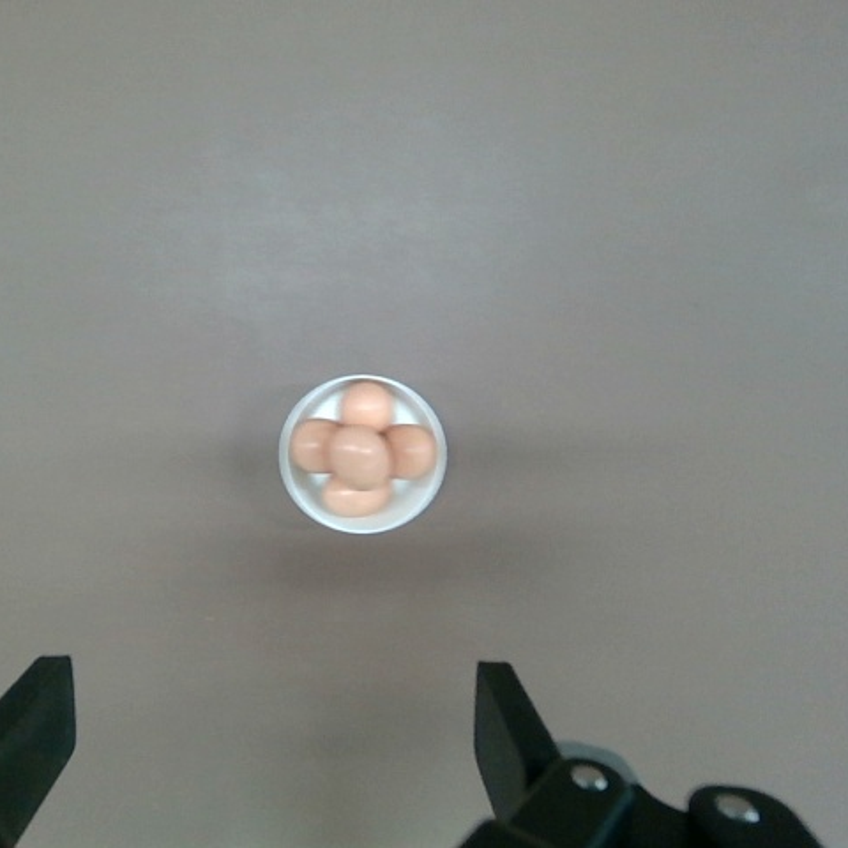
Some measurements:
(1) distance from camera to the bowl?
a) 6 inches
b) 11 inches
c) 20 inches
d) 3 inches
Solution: c
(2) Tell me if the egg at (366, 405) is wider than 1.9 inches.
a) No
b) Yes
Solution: a
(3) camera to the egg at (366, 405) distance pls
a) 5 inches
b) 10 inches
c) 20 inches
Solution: c
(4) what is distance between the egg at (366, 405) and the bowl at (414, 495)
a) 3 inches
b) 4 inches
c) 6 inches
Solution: a
